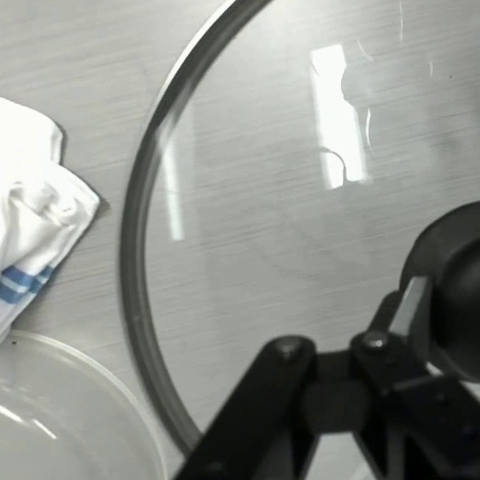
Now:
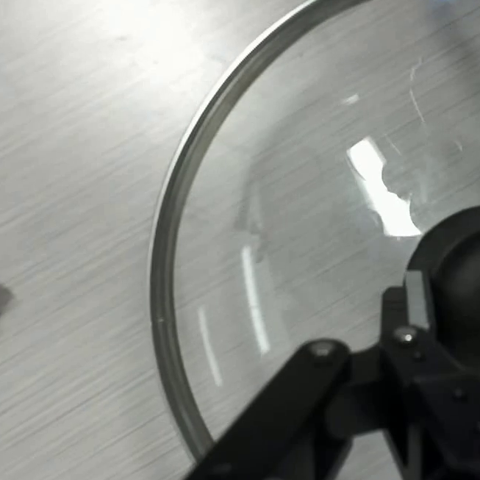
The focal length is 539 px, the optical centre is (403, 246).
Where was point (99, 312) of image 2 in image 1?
[160, 234]
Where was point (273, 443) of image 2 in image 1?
on the gripper
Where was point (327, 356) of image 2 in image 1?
on the gripper
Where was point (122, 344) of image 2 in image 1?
[168, 258]
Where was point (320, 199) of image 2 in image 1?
[321, 204]
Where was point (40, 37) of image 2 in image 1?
[171, 51]
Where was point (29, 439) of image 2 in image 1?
[95, 299]
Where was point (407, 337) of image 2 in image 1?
on the gripper
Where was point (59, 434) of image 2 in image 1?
[115, 302]
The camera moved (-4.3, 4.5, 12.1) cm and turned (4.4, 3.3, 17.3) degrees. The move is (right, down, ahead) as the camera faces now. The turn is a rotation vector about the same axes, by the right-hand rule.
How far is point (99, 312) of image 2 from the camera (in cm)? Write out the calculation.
Match in image 1: (160, 234)
Lens distortion: small
Corrected for the turn = (160, 234) rotated by (-4.4, -3.3, -17.3) degrees = (134, 355)
Parallax in y = 355 − 312 = 43 px
Pixels from centre = 355 − 246 = 109 px
Depth = (focal length × move down − pixels from centre × move ahead) ÷ parallax = (539 × 4.5 − 109 × 12.1) ÷ 43 = (2425.5 − 1318.9) ÷ 43 = 1106.6 ÷ 43 = 25.7 cm
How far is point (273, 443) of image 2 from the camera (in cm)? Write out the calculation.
Match in image 1: it moves with the camera, so can't triangulate
Depth ≈ 9.2 cm
